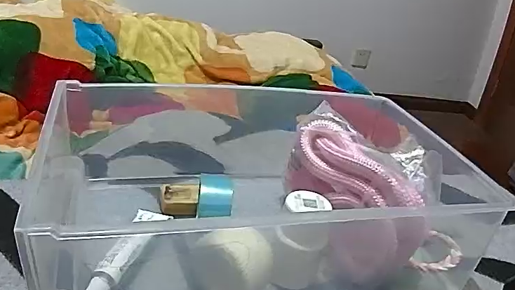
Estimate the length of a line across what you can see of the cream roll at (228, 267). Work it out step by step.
Real size ≈ 3.3 cm
Edge pixels: (197, 280), (272, 250)
Size in the image = √((272 - 197)² + (280 - 250)²) = 81 px
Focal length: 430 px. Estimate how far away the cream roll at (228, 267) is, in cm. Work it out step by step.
Depth = focal length · real size / size in the image = 430 · 3.3 / 81 = 17.5 cm
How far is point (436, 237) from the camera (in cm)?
20.3
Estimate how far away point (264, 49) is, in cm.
85.6
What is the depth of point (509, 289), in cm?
11.4
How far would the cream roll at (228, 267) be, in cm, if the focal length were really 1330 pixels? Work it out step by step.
Depth = focal length · real size / size in the image = 1330 · 3.3 / 81 = 54.2 cm
